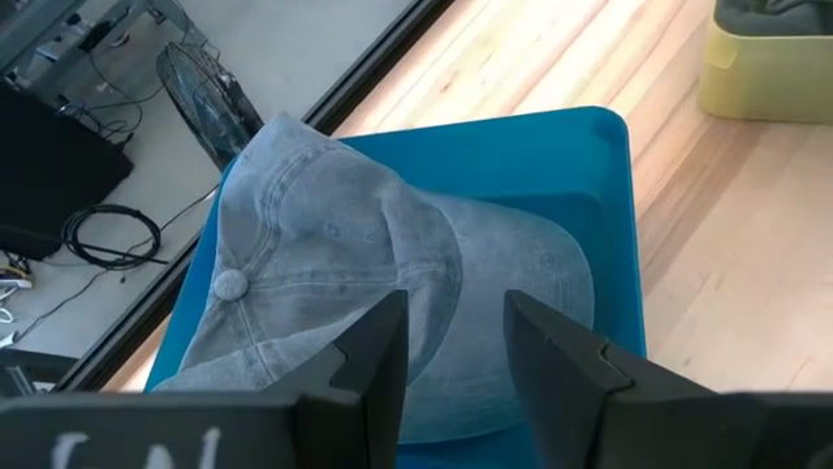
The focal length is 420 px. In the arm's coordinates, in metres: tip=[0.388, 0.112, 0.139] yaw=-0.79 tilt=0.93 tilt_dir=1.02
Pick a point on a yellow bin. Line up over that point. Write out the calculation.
Yellow bin: pixel (768, 73)
Going straight down, the gripper lands at: (521, 407)
Error right in the picture ~ 0.149 m
Error up in the picture ~ 0.141 m
Picture right, in the arm's axes = (cos(yaw), sin(yaw)) = (cos(-0.79), sin(-0.79)) = (0.704, -0.710)
Picture up, in the arm's axes = (-sin(yaw), cos(yaw)) = (0.710, 0.704)
Move = error right * picture right + error up * picture up = 0.149 * (0.704, -0.710) + 0.141 * (0.710, 0.704) = (0.205, -0.007) m
Goal = tip + move = (0.388, 0.112) + (0.205, -0.007) = (0.593, 0.105) m
Distance to move = sqrt(0.205**2 + (-0.007)**2) = 0.205 m
Lined up already (within 0.02 m)? 0.205 >= 0.02, so no
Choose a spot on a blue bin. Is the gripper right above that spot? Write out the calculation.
Blue bin: pixel (542, 163)
Going straight down, the gripper lands at: (521, 407)
Error right in the picture ~ 0.033 m
Error up in the picture ~ 0.130 m
Picture right, in the arm's axes = (cos(yaw), sin(yaw)) = (cos(-0.79), sin(-0.79)) = (0.704, -0.710)
Picture up, in the arm's axes = (-sin(yaw), cos(yaw)) = (0.710, 0.704)
Move = error right * picture right + error up * picture up = 0.033 * (0.704, -0.710) + 0.130 * (0.710, 0.704) = (0.116, 0.068) m
Goal = tip + move = (0.388, 0.112) + (0.116, 0.068) = (0.504, 0.180) m
Distance to move = sqrt(0.116**2 + 0.068**2) = 0.134 m
Lined up (within 0.02 m)? 0.134 >= 0.02, so no
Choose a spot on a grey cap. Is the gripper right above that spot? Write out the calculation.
Grey cap: pixel (336, 236)
Going straight down, the gripper lands at: (521, 407)
Error right in the picture ~ -0.073 m
Error up in the picture ~ 0.071 m
Picture right, in the arm's axes = (cos(yaw), sin(yaw)) = (cos(-0.79), sin(-0.79)) = (0.704, -0.710)
Picture up, in the arm's axes = (-sin(yaw), cos(yaw)) = (0.710, 0.704)
Move = error right * picture right + error up * picture up = -0.073 * (0.704, -0.710) + 0.071 * (0.710, 0.704) = (-0.001, 0.102) m
Goal = tip + move = (0.388, 0.112) + (-0.001, 0.102) = (0.387, 0.214) m
Distance to move = sqrt((-0.001)**2 + 0.102**2) = 0.102 m
Lined up (within 0.02 m)? 0.102 >= 0.02, so no
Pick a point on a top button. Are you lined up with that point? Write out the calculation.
Top button: pixel (229, 285)
Going straight down, the gripper lands at: (521, 407)
Error right in the picture ~ -0.136 m
Error up in the picture ~ 0.055 m
Picture right, in the arm's axes = (cos(yaw), sin(yaw)) = (cos(-0.79), sin(-0.79)) = (0.704, -0.710)
Picture up, in the arm's axes = (-sin(yaw), cos(yaw)) = (0.710, 0.704)
Move = error right * picture right + error up * picture up = -0.136 * (0.704, -0.710) + 0.055 * (0.710, 0.704) = (-0.057, 0.135) m
Goal = tip + move = (0.388, 0.112) + (-0.057, 0.135) = (0.331, 0.247) m
Distance to move = sqrt((-0.057)**2 + 0.135**2) = 0.147 m
Lined up (within 0.02 m)? 0.147 >= 0.02, so no
